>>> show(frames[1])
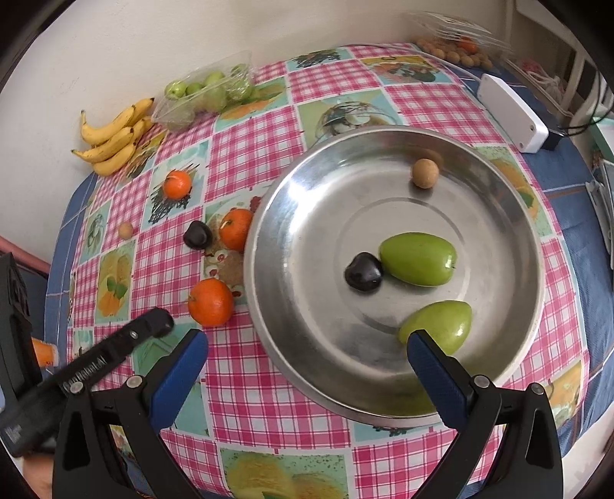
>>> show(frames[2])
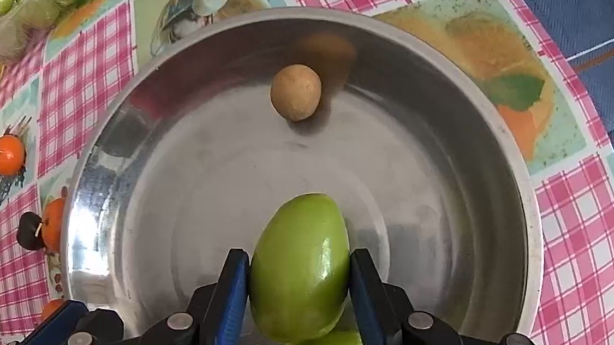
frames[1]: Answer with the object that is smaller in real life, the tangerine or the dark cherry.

the dark cherry

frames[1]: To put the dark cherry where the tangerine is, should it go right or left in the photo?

left

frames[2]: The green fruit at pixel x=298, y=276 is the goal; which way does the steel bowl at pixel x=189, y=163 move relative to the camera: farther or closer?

closer

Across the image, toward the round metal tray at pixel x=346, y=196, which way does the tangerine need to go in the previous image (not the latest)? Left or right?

right

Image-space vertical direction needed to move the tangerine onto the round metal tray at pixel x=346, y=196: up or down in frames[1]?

up

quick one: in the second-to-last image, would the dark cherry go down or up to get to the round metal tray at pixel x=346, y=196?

up

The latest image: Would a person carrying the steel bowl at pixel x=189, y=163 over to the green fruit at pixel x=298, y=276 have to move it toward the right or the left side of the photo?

right

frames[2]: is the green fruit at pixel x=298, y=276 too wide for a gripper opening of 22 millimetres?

yes

